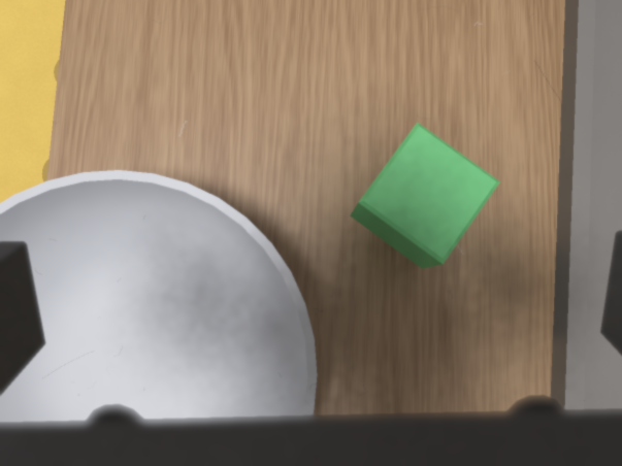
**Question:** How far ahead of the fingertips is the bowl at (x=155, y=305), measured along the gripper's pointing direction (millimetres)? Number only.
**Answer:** 98

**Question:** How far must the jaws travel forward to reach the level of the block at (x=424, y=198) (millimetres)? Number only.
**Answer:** 89

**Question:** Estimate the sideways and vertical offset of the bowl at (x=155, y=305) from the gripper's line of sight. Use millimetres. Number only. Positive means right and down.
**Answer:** [-64, 53]

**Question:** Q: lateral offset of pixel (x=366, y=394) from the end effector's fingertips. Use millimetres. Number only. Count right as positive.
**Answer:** 17

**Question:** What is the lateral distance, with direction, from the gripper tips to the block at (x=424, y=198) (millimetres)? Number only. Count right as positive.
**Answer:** 35

